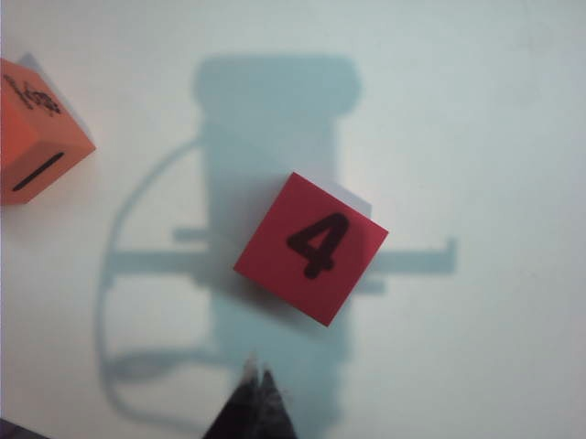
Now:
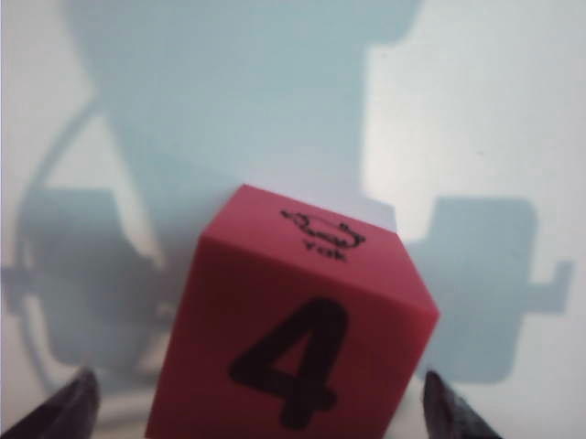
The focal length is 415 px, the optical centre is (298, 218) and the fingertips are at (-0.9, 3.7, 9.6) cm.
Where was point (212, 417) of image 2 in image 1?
[270, 265]
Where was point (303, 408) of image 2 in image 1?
[316, 267]
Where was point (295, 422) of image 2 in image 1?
[311, 274]
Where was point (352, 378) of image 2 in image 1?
[343, 256]
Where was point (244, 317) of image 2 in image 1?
[301, 215]
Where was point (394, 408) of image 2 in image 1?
[358, 278]
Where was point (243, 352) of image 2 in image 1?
[296, 232]
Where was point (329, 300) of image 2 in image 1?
[342, 215]
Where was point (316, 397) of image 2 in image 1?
[324, 262]
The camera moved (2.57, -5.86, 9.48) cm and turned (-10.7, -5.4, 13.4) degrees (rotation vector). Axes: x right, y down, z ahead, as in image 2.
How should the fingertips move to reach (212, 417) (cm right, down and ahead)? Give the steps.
Match in image 1: (270, 265)
Lens distortion: small
With the camera's turn undone = (270, 265) rotated by (10.7, 5.4, -13.4) degrees = (312, 189)
Shift in y = 189 - 417 = -228 px
Pixels from centre = 189 - 218 = -29 px
Depth = (focal length * move down - pixels from centre * move ahead) / shift = (415 * (-5.86) - (-29) * 9.48) / (-228) = (-2431.9 - (-274.92)) / (-228) = -2156.98 / (-228) = 9.5 cm
Right of the camera = (x - centre x) * depth / focal length = (212 - 298) * 9.5 / 415 = -2.0 cm
Down from the camera = (y - centre y) * depth / focal length = (417 - 218) * 9.5 / 415 = 4.6 cm
From the fingertips = (right, down, depth) - fingertips = (-2.0, 4.6, 9.5) - (-0.9, 3.7, 9.6) = (-1.1, 0.9, -0.1) cm
Between the fingers? yes
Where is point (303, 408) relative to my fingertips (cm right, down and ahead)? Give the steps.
Match in image 1: (316, 267)
Lens distortion: small
With the camera's turn undone = (316, 267) rotated by (10.7, 5.4, -13.4) degrees = (357, 180)
Shift in y = 180 - 408 = -228 px
Pixels from centre = 180 - 218 = -38 px
Depth = (focal length * move down - pixels from centre * move ahead) / shift = (415 * (-5.86) - (-38) * 9.48) / (-228) = (-2431.9 - (-360.24)) / (-228) = -2071.66 / (-228) = 9.1 cm
Right of the camera = (x - centre x) * depth / focal length = (303 - 298) * 9.1 / 415 = 0.1 cm
Down from the camera = (y - centre y) * depth / focal length = (408 - 218) * 9.1 / 415 = 4.2 cm
From the fingertips = (right, down, depth) - fingertips = (0.1, 4.2, 9.1) - (-0.9, 3.7, 9.6) = (1.0, 0.5, -0.5) cm
Between the fingers? yes
